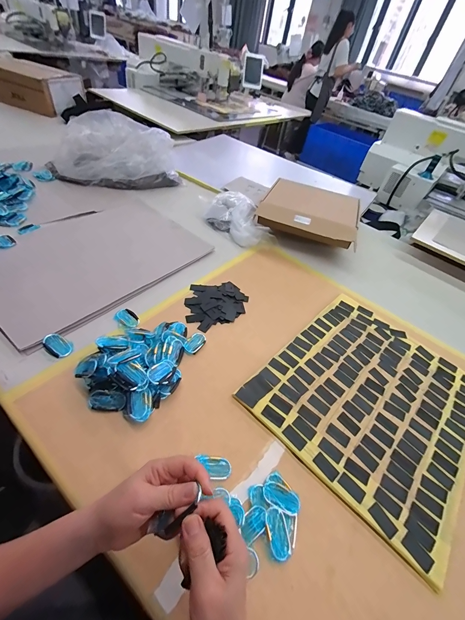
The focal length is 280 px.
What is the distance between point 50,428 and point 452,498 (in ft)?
2.22

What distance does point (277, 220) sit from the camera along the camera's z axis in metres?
0.90

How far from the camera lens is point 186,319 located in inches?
25.41

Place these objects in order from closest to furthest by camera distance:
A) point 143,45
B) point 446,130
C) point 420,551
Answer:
point 420,551, point 446,130, point 143,45

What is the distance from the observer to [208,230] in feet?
3.10

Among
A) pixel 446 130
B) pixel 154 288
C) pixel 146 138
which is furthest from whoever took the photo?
pixel 446 130

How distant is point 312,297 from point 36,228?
2.617ft

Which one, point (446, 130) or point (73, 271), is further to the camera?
point (446, 130)

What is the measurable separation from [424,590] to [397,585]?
38mm

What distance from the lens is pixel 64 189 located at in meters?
0.95

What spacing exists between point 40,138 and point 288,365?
1340 millimetres

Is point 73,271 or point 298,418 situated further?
point 73,271

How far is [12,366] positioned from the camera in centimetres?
49.1

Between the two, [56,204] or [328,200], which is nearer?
[56,204]

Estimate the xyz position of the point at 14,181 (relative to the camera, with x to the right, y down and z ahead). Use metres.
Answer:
(-0.694, -0.410, 0.878)

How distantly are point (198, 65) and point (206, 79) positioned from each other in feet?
0.28

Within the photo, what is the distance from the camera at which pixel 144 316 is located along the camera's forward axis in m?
0.64

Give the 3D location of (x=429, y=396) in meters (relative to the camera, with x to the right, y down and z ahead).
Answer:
(0.428, 0.188, 0.599)

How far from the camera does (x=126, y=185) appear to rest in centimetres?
100.8

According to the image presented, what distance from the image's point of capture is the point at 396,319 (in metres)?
0.77

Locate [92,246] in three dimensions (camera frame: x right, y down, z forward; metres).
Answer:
(-0.418, -0.189, 0.825)

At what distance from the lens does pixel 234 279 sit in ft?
2.55

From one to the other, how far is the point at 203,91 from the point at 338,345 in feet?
6.56
